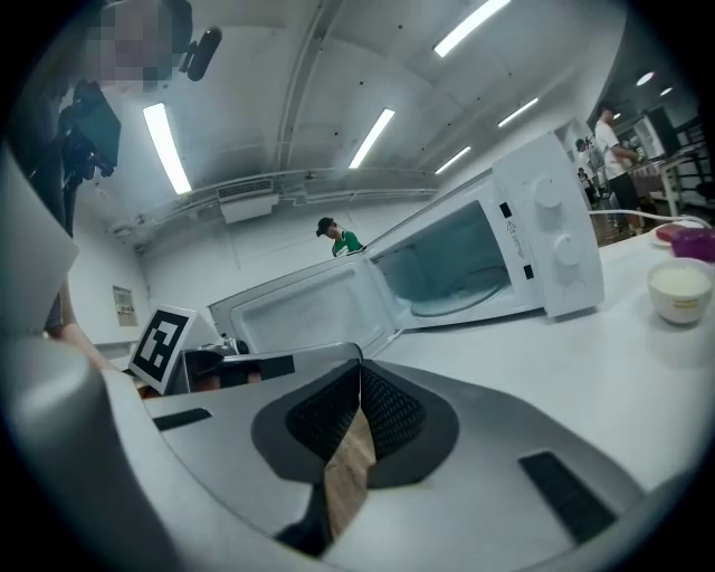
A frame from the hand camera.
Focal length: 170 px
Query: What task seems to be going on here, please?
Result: Possibly using a kitchen appliance
Query: How far away does the spot at pixel 216,278 sit from the point where this was shot? Answer in meters. A rough figure will do. Format: JSON
Result: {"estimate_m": 2.4}
Query: The spot at pixel 456,165 vs the plate at 465,296: is the first one farther from the camera? Format: JSON
Result: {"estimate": true}
Query: Compared with the spot at pixel 485,154, is the spot at pixel 410,299 closer to the camera? Format: JSON
Result: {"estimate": true}
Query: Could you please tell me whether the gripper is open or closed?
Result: The gripper's fingers appear to be closed, with their tips together.
Query: Find the distance between the spot at pixel 232,211 and the camera. Answer in meters. A rough figure will do. Format: JSON
Result: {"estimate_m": 2.3}
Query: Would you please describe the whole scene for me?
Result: A gripper with dark, textured fingers is in front of a white microwave with its door open, on a white table. A white bowl and a purple object sit to the right, and a black-and-white square marker is on the left. Several people are in the background of a white-walled room with long ceiling lights.
